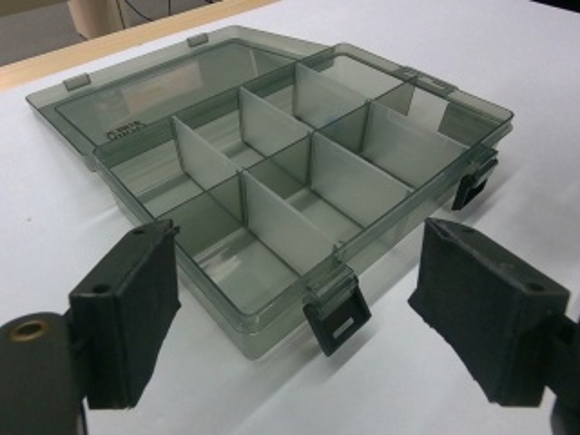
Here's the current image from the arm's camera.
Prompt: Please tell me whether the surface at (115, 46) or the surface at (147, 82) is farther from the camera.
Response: The farther one is the surface at (115, 46).

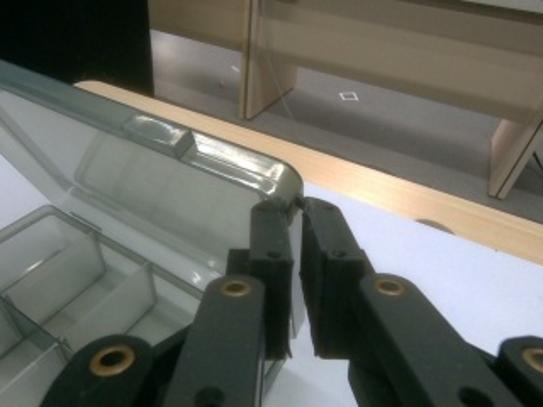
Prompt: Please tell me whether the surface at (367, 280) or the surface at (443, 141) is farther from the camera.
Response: The farther one is the surface at (443, 141).

